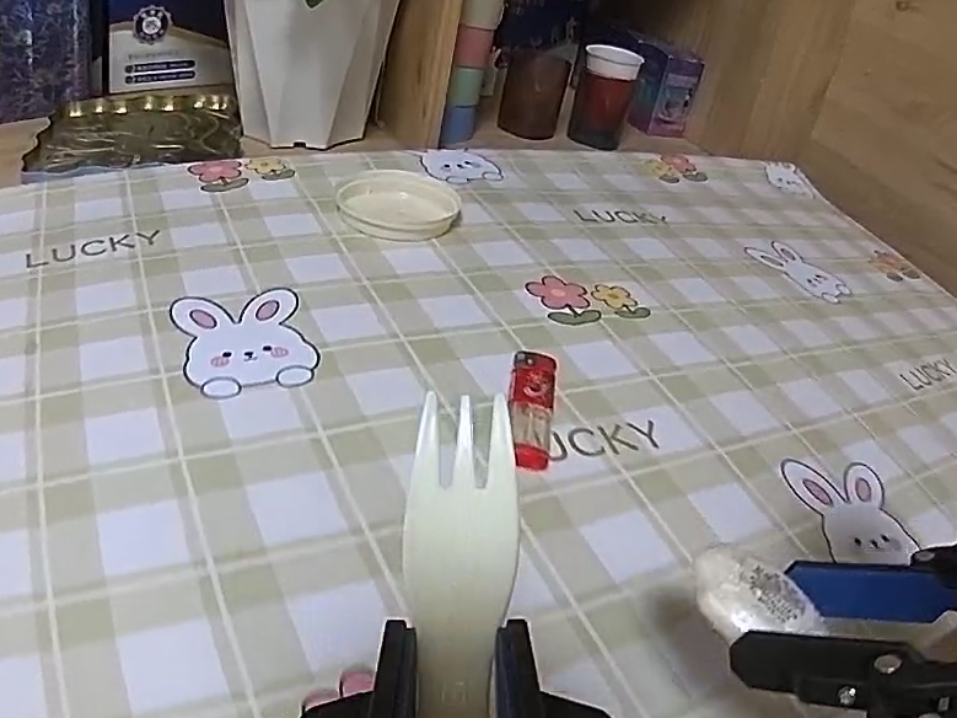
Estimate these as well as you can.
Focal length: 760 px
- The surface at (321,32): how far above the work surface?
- Its height is 4 inches.
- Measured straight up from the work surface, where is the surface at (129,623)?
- Its height is 0 inches.
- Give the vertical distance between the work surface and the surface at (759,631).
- Its height is 3 inches.
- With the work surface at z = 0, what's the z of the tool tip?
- The tips are 5 inches up.
